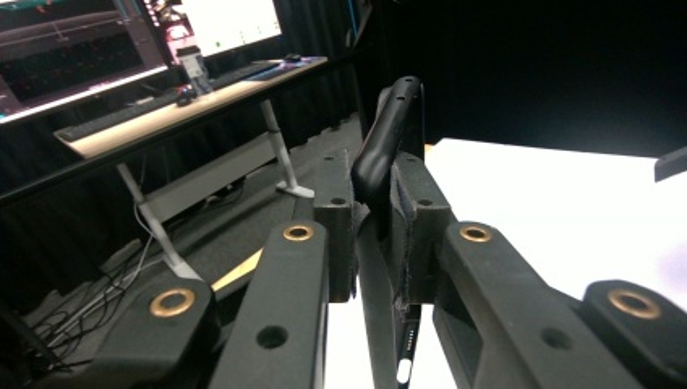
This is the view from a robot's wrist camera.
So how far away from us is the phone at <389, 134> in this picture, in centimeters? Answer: I'd say 12.3cm.
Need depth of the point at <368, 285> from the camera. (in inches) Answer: Looks like 4.7in.
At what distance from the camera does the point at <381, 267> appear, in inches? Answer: Roughly 4.5in from the viewpoint.
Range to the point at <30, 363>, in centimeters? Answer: 124.7cm, roughly.
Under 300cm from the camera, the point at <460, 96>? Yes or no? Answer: yes
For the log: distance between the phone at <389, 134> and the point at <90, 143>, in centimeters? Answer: Approximately 127.8cm.
